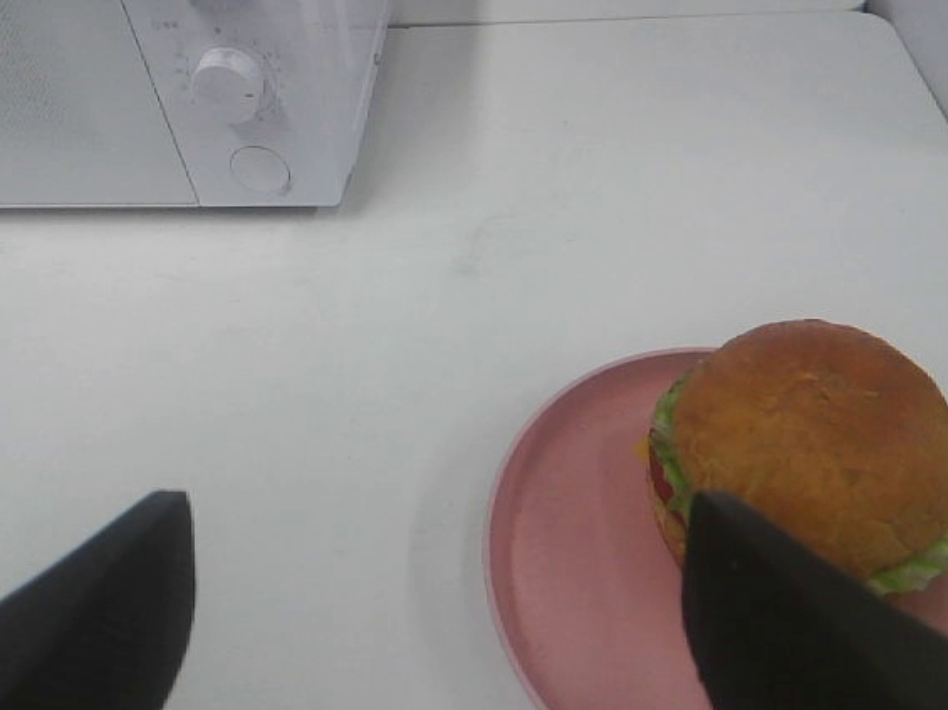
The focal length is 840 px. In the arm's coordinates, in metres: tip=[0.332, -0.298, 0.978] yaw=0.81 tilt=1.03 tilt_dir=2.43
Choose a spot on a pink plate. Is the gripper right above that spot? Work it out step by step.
Pink plate: pixel (576, 549)
Where the gripper would land: below the picture
Gap right in the picture: about 0.048 m
Gap up in the picture: about 0.102 m
Picture right, in the arm's axes = (cos(yaw), sin(yaw)) = (cos(0.81), sin(0.81)) = (0.689, 0.724)
Picture up, in the arm's axes = (-sin(yaw), cos(yaw)) = (-0.724, 0.689)
Move = gap right * picture right + gap up * picture up = 0.048 * (0.689, 0.724) + 0.102 * (-0.724, 0.689) = (-0.041, 0.105) m
Target = tip + move = (0.332, -0.298) + (-0.041, 0.105) = (0.291, -0.193) m
Length of the move = sqrt((-0.041)^2 + 0.105^2) = 0.113 m
Lined up (within 0.02 m)? 0.113 >= 0.02, so no
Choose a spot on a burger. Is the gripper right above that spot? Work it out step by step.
Burger: pixel (811, 445)
Where the gripper would land: below the picture
Gap right in the picture: about 0.120 m
Gap up in the picture: about 0.095 m
Picture right, in the arm's axes = (cos(yaw), sin(yaw)) = (cos(0.81), sin(0.81)) = (0.689, 0.724)
Picture up, in the arm's axes = (-sin(yaw), cos(yaw)) = (-0.724, 0.689)
Move = gap right * picture right + gap up * picture up = 0.120 * (0.689, 0.724) + 0.095 * (-0.724, 0.689) = (0.014, 0.152) m
Target = tip + move = (0.332, -0.298) + (0.014, 0.152) = (0.346, -0.146) m
Length of the move = sqrt(0.014^2 + 0.152^2) = 0.153 m
Lined up (within 0.02 m)? 0.153 >= 0.02, so no
